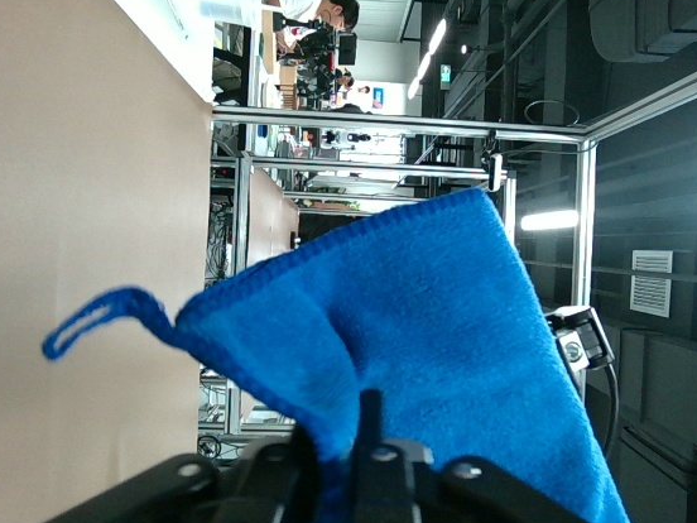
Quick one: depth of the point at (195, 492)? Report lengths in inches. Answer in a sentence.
I'd estimate 4.4 inches.
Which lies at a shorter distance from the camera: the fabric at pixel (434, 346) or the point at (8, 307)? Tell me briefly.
Going with the fabric at pixel (434, 346).
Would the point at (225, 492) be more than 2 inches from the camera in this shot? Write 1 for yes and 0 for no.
1
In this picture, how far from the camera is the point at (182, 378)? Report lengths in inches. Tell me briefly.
52.4 inches or so.
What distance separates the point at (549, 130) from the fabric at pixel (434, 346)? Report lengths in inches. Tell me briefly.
roughly 56.6 inches
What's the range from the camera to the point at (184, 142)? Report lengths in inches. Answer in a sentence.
It's roughly 49.8 inches from the lens.
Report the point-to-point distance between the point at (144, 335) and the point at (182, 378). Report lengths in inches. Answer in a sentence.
That's roughly 12.6 inches.
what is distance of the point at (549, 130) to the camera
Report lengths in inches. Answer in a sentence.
It's roughly 55.4 inches from the lens.
